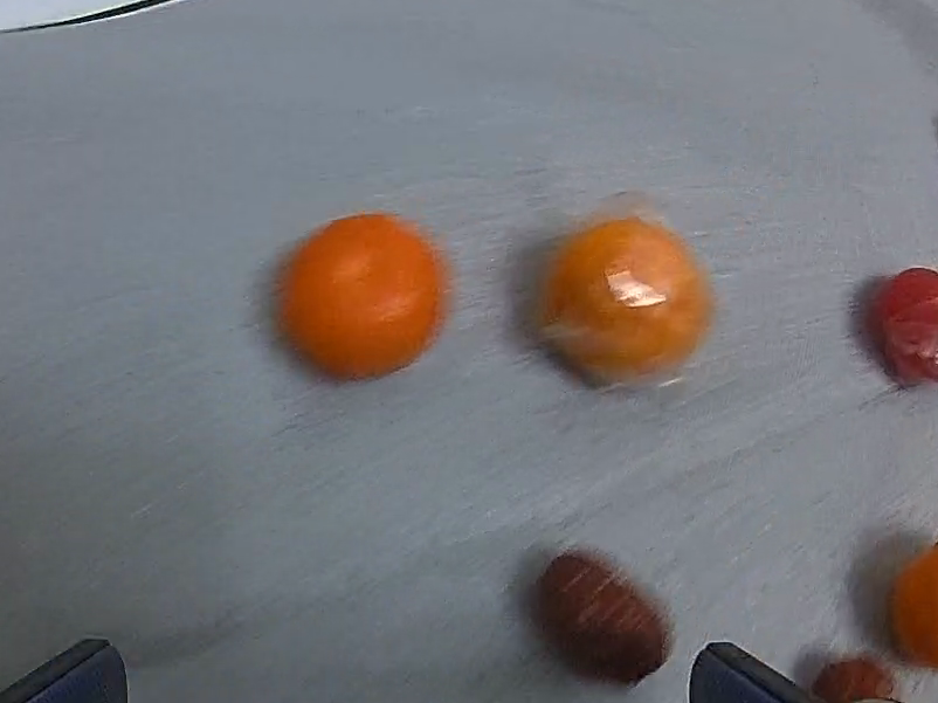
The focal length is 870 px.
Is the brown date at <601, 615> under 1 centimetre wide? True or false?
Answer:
False
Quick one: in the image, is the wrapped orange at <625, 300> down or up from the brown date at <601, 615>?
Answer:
Up
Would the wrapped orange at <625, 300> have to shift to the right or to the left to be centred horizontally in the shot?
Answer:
Left
